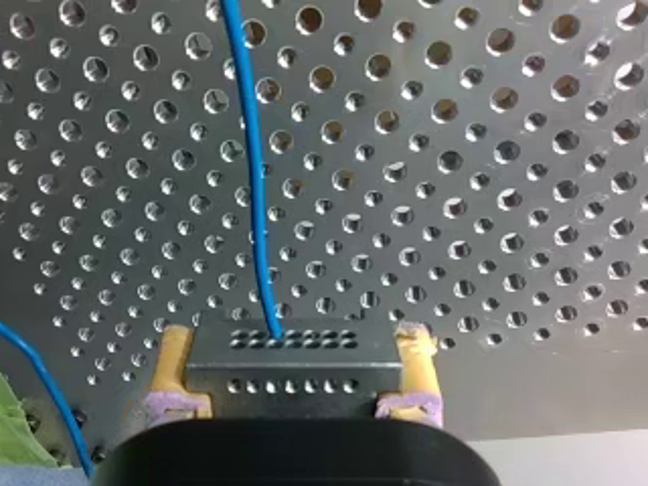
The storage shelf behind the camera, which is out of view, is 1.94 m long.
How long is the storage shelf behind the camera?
The storage shelf is 1.94 m long.
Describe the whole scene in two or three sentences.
A shiny grey sheet covered in rows of round holes fills most of the view. A long blue cable-like strand runs down from the top to a small perforated grey piece near the bottom, which sits between two yellowish fingers with purple patches. Another blue strand is at the lower left near something green, and a dark rounded shape is at the bottom edge.
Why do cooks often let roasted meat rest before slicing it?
Resting helps the meat hold on to its juices when it is cut.
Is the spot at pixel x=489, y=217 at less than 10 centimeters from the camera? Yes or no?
no
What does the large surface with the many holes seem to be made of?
It seems to be made of metal.
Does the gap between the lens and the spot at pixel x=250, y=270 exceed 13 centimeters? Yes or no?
yes
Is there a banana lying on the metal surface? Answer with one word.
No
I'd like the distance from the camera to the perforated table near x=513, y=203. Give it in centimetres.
~24.3 centimeters
